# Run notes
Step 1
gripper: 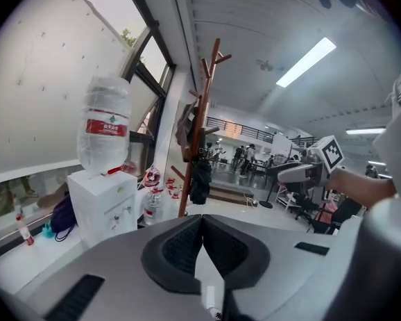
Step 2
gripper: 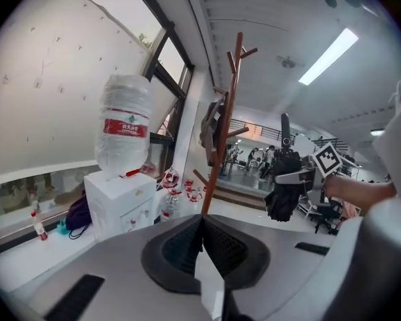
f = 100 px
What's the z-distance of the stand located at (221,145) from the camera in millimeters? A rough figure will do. 401mm
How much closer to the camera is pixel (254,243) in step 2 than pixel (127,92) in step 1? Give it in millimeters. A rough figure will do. 317mm
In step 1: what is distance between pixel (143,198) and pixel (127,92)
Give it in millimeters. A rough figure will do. 1156mm
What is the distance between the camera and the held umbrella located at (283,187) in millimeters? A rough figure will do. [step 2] 245mm
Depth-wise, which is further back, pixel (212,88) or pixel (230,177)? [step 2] pixel (230,177)
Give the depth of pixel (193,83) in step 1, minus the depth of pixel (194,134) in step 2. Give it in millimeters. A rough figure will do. 510mm
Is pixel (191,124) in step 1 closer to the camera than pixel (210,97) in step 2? yep
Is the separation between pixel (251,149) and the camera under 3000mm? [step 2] nope
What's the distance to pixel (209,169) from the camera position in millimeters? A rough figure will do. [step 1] 424mm
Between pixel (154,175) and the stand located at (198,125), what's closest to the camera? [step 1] the stand located at (198,125)
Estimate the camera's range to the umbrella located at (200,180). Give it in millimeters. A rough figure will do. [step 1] 420mm
